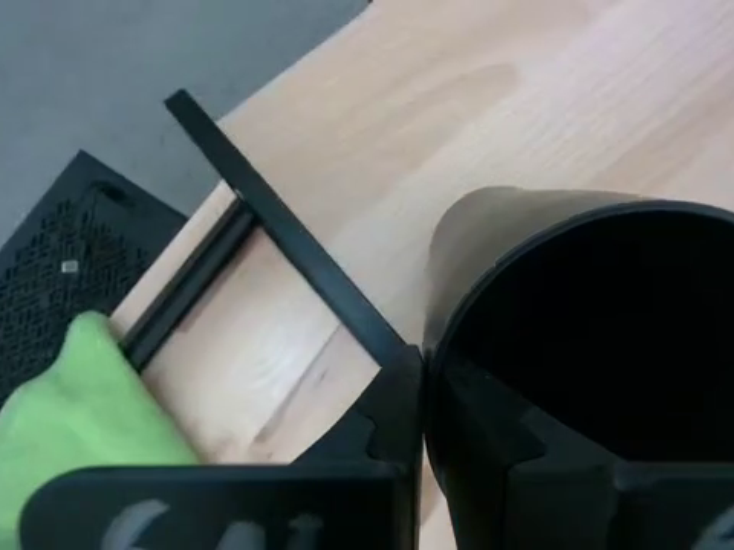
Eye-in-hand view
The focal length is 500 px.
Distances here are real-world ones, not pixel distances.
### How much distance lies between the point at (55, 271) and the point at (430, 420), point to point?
70 cm

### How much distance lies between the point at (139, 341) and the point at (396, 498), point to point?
36 cm

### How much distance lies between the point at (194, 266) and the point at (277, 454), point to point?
15 cm

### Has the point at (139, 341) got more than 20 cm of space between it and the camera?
yes

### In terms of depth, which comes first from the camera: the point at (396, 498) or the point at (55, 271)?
the point at (396, 498)

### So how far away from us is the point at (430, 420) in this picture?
9 cm

